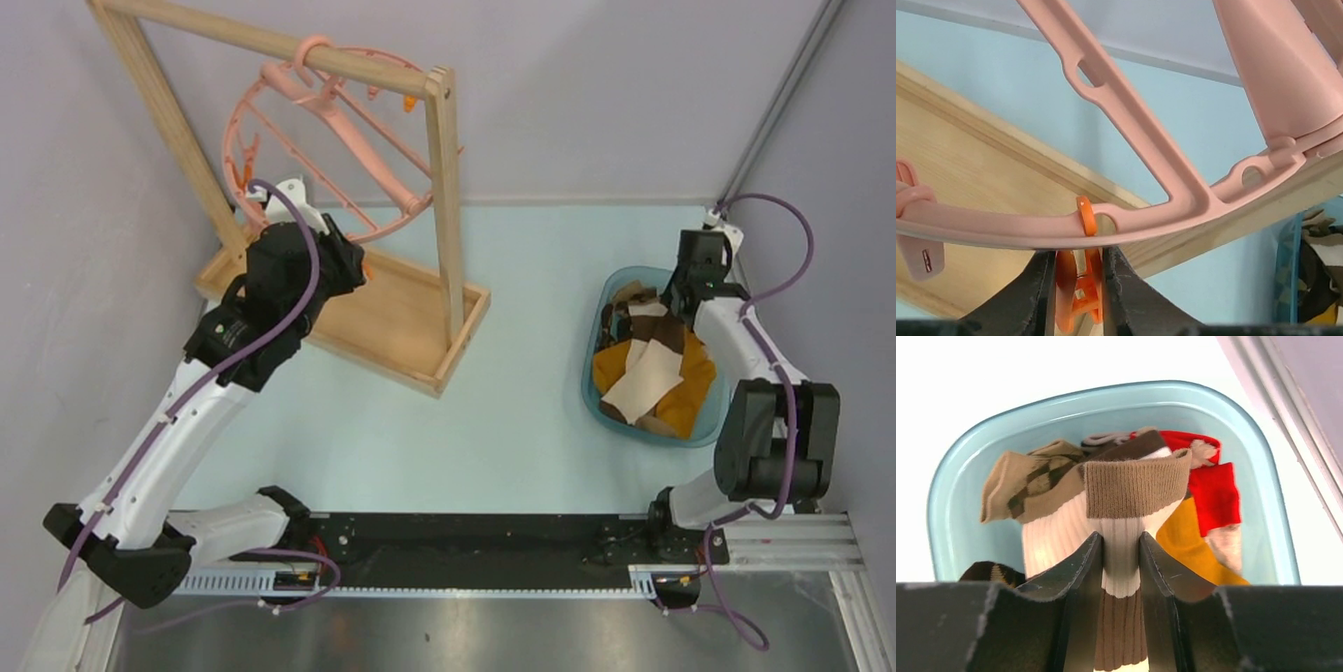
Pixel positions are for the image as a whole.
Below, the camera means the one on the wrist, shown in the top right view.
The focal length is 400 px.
- Of the point at (1064, 47) and the point at (1011, 191), is the latter farther from the camera?
[A] Yes
[B] No
- A
- Depth estimate for the point at (983, 21), please.
[A] 630 mm
[B] 1123 mm
[C] 2004 mm
[D] 3574 mm
- A
- I'd like to know the distance between the point at (1184, 212) and the point at (954, 34).
[A] 569 mm
[B] 303 mm
- A
- Compute the depth of the point at (954, 34) in camera coordinates.
[A] 595 mm
[B] 2152 mm
[C] 4092 mm
[D] 1132 mm
- A
